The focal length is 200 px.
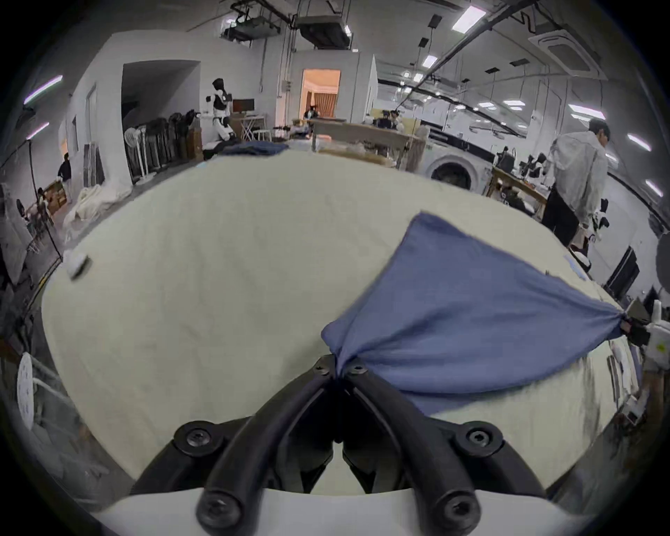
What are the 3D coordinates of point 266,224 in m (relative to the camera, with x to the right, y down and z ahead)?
(-0.121, -0.078, 0.330)

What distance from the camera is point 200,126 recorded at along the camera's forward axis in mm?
3022

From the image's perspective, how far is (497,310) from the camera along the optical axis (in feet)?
0.695

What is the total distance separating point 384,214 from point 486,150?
142.3 cm

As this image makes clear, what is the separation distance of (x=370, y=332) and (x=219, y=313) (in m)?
0.168

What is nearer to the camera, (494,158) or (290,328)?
(290,328)

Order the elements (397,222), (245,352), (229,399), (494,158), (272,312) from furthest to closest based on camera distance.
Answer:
1. (494,158)
2. (397,222)
3. (272,312)
4. (245,352)
5. (229,399)

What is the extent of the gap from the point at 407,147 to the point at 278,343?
5.732 ft

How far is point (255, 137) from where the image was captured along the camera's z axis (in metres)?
3.459

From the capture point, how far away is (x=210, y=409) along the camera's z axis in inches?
4.80

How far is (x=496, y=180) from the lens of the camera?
3.951ft

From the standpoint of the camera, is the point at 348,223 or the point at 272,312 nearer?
the point at 272,312

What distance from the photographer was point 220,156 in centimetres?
69.0

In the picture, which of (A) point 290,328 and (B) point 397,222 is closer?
(A) point 290,328

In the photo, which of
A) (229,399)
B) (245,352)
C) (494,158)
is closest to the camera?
(229,399)

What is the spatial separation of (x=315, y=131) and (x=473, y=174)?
130.9cm

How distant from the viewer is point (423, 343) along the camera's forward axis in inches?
7.83

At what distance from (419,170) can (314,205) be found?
4.209 ft

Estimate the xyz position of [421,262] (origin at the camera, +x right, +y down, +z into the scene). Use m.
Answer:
(0.142, -0.010, 0.308)

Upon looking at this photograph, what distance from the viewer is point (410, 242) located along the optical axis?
1.138ft

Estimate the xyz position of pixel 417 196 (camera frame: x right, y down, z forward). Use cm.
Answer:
(26.2, -23.2, 57.7)

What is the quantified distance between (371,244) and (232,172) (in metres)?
0.511

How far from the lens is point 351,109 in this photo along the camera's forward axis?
182.30 inches
